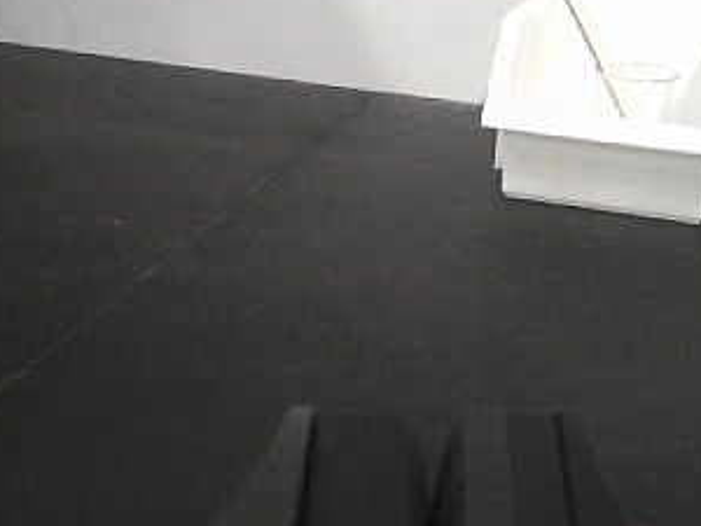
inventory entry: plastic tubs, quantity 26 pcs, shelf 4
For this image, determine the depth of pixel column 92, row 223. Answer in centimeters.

Pixel column 92, row 223 sits 69 centimeters from the camera.

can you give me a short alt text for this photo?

gripper's view of a mostly empty dark surface with a tub in the corner

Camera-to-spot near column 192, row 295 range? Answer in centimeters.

In this image, the depth of the spot near column 192, row 295 is roughly 61 centimeters.

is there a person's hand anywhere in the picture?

no, there's no hand in view.

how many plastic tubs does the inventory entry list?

it lists 26 pcs.

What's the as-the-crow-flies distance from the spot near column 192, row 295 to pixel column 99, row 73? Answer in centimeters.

Pixel column 99, row 73 lies at a distance from the spot near column 192, row 295 of about 42 centimeters.

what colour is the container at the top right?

it's white.

